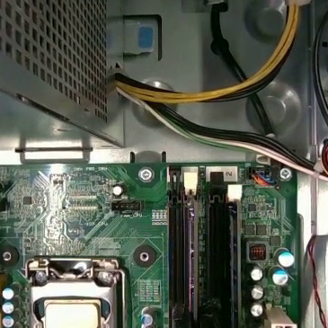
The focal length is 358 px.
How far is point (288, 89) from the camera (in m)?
0.195
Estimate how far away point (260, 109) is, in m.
0.193
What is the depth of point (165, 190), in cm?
18.8
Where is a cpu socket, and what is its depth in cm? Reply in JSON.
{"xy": [70, 324], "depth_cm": 18.5}
